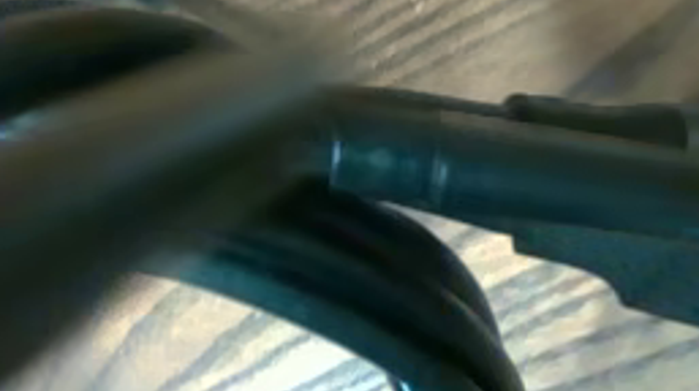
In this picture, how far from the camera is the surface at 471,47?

5.1 inches.

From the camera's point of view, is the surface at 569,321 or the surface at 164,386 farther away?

The surface at 164,386, by depth.

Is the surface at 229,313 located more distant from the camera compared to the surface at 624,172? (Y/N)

Y.

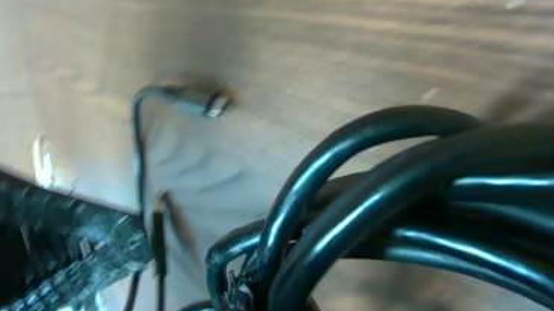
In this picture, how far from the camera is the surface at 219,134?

8.3 inches.

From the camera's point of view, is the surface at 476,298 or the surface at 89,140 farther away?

The surface at 89,140, by depth.

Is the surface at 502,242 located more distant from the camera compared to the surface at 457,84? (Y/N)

N.

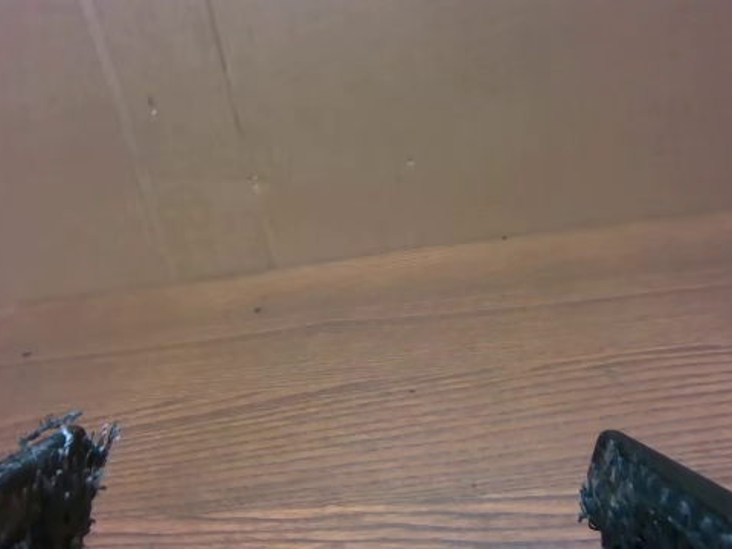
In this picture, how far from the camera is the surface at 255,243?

25.1 inches.

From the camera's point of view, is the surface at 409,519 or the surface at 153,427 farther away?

The surface at 153,427, by depth.

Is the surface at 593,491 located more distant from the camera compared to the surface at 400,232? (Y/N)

N.

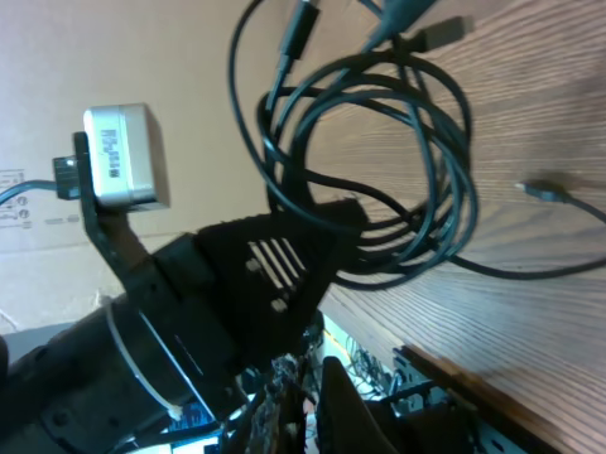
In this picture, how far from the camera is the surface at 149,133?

6.7 inches.

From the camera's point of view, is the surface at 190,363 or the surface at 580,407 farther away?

The surface at 580,407, by depth.

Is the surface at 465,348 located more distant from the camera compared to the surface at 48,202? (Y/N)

N.

